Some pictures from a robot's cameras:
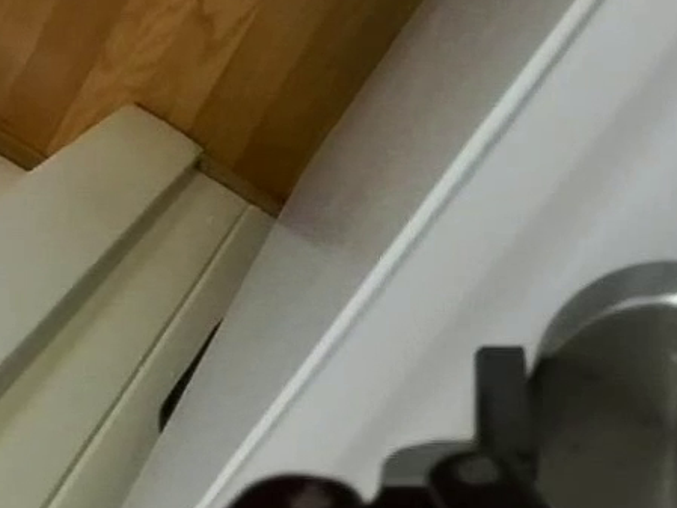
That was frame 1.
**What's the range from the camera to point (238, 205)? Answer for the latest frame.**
about 1128 millimetres

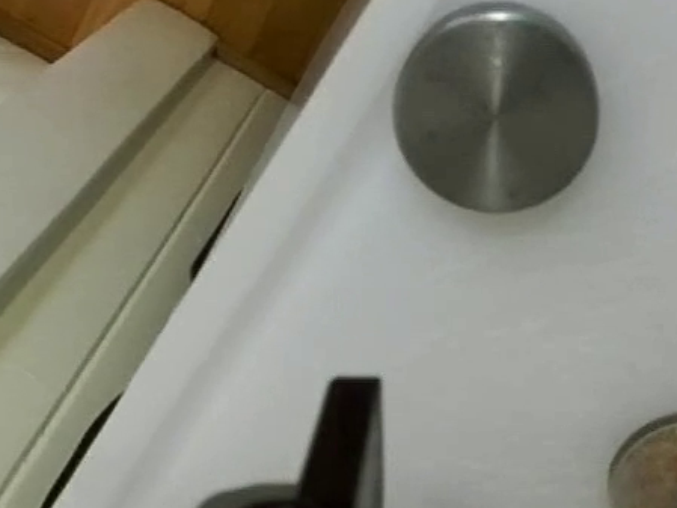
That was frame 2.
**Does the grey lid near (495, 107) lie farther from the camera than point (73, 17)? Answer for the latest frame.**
no

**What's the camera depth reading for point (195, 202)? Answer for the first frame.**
about 1066 millimetres

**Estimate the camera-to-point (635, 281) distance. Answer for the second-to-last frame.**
about 159 millimetres

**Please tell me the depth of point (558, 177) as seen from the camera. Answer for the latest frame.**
about 236 millimetres

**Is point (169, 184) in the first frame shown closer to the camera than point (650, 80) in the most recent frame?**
no

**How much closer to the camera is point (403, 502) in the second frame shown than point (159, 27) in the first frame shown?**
834 millimetres

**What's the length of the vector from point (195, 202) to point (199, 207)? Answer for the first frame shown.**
about 7 millimetres

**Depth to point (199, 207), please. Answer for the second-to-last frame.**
about 1063 millimetres

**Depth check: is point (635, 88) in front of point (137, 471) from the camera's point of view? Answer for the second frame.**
yes

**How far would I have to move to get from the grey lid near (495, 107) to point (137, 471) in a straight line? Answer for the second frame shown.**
about 144 millimetres

